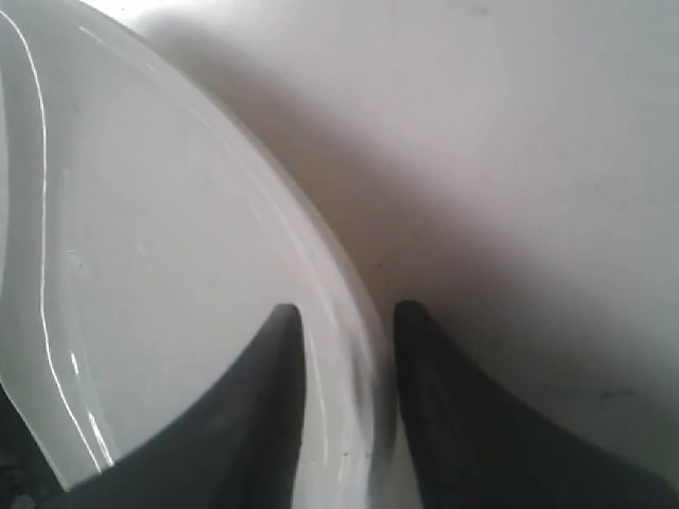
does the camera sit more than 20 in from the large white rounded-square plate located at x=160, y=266 no
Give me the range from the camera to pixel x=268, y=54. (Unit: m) 0.148 m
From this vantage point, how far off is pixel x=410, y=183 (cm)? 12.1 cm
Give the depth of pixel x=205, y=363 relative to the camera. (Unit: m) 0.184 m
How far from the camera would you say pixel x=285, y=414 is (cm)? 10.7 cm
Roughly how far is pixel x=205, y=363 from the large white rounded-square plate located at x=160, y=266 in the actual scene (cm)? 4.0 cm
